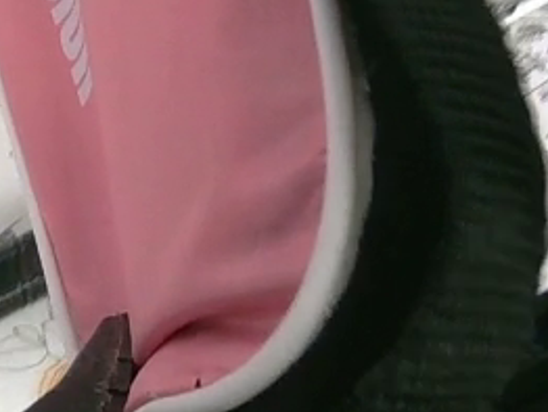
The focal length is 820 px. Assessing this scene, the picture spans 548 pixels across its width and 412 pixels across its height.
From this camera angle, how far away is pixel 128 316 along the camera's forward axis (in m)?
0.140

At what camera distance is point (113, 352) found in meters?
0.122

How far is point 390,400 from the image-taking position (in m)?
0.078

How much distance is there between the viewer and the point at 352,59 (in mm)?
78

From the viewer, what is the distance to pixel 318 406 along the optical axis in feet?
0.276

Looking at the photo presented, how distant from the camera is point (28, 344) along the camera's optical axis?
306 millimetres

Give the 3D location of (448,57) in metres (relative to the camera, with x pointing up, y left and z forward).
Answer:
(0.013, -0.015, 0.075)

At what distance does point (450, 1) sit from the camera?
2.98 inches

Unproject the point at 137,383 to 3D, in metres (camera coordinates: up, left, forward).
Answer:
(-0.025, 0.019, 0.113)

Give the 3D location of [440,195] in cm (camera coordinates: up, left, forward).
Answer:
(0.1, -1.5, 7.6)

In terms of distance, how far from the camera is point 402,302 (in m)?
0.079

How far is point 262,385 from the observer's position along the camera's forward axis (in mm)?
85
